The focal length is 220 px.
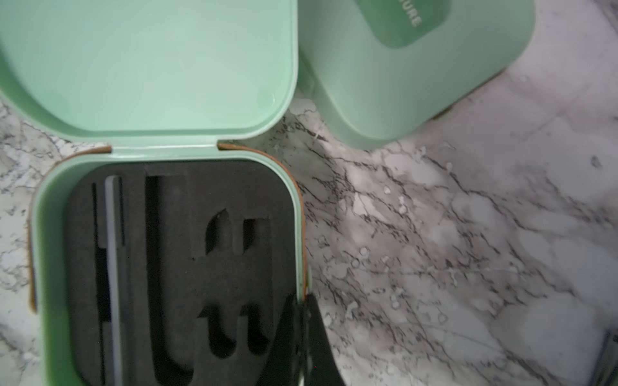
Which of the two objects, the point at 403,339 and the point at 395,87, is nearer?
the point at 395,87

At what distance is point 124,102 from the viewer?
0.078 metres

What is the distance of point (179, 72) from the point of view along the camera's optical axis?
0.255 ft

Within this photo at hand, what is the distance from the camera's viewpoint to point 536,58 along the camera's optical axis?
0.443 ft

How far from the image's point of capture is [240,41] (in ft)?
0.251

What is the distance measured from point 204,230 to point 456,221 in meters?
0.139

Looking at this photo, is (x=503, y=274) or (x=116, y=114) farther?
(x=503, y=274)

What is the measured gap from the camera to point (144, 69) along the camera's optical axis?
0.077 m

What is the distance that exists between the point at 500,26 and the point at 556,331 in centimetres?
16.6

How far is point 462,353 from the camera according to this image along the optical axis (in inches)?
5.07

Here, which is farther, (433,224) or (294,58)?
(433,224)

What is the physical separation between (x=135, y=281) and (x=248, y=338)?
0.051m

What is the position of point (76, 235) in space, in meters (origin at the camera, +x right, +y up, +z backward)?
(-0.092, -0.018, -0.088)

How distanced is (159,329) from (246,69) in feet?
0.335

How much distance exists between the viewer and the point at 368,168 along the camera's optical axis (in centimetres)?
12.8

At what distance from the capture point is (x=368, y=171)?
5.04 inches

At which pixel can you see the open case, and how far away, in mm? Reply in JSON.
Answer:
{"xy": [50, 234], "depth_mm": 85}

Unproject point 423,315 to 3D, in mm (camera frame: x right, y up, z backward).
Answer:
(72, -71, -128)
